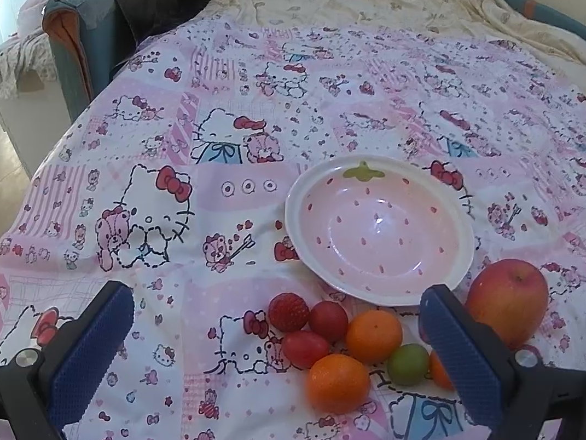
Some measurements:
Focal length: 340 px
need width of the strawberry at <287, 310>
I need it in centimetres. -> The strawberry at <287, 310>: about 3.1 centimetres.
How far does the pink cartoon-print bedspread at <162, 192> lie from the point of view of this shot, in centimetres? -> Close to 33.2 centimetres.
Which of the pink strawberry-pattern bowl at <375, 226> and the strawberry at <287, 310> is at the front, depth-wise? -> The strawberry is nearer.
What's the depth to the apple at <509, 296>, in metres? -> The apple at <509, 296> sits about 0.213 metres away.
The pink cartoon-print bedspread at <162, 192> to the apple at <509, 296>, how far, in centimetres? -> 33.5 centimetres or so.
